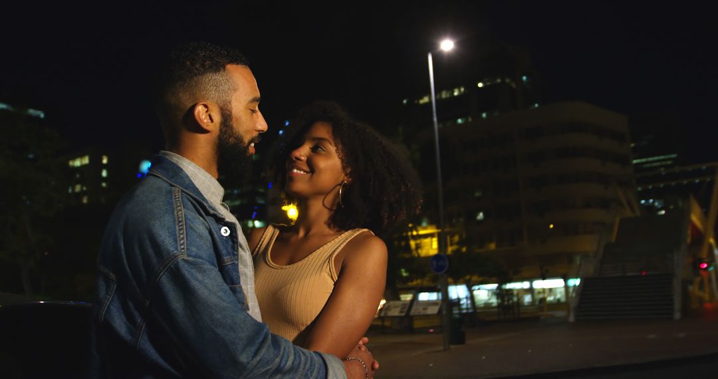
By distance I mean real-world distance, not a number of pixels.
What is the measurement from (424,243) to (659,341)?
5246cm

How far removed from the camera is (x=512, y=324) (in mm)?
31562

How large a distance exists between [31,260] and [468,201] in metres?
50.5

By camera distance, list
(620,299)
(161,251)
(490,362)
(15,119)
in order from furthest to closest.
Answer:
(620,299) → (15,119) → (490,362) → (161,251)

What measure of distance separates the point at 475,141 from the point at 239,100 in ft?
237

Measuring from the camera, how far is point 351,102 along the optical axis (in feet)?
67.8

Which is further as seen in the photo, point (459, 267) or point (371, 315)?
point (459, 267)

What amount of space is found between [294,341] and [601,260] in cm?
3441

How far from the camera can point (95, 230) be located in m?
35.2

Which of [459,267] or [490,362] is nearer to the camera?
[490,362]

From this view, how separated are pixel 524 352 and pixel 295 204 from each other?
13.9m

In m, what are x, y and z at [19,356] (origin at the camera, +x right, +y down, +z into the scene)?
(-1.07, 0.53, 2.20)

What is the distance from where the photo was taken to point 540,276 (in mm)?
65812

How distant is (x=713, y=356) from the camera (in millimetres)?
13469

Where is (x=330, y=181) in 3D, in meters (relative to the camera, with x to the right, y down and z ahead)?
(-0.11, -0.03, 2.78)

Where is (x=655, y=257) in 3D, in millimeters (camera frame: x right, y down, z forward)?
(13610, 3124, 32000)

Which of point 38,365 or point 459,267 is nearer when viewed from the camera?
point 38,365

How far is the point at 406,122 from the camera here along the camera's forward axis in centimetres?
2483

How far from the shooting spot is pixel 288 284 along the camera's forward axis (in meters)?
2.40

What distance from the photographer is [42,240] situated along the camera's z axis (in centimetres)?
2923

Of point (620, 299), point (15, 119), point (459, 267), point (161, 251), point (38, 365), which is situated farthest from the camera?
point (459, 267)

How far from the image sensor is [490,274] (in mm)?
37219

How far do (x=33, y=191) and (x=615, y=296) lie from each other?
78.5 feet
